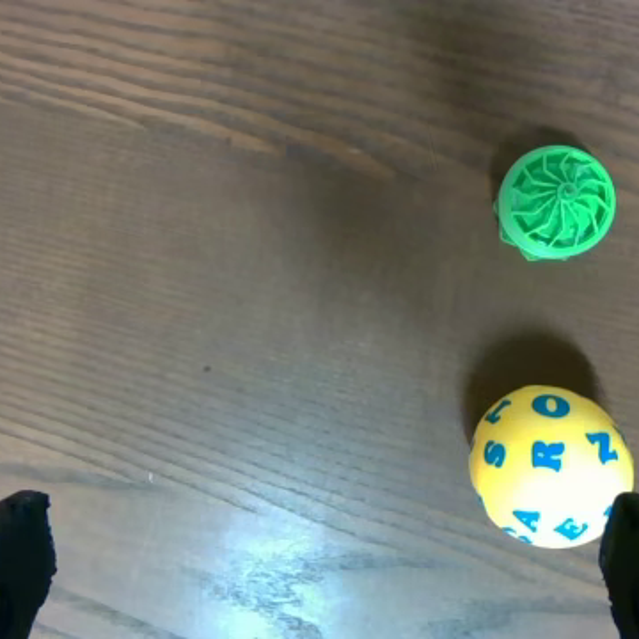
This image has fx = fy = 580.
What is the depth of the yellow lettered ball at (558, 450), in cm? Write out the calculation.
Physical size ≈ 6.3 cm
Endpoints: (504, 532), (591, 402)
Size in pixels = √((591 − 504)² + (532 − 402)²) = 156 px
Depth = focal length × physical size ÷ size in pixels = 580 × 6.3 ÷ 156 = 23.4 cm
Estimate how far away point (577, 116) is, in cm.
28.8
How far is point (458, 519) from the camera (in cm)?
28.0
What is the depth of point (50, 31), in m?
0.313
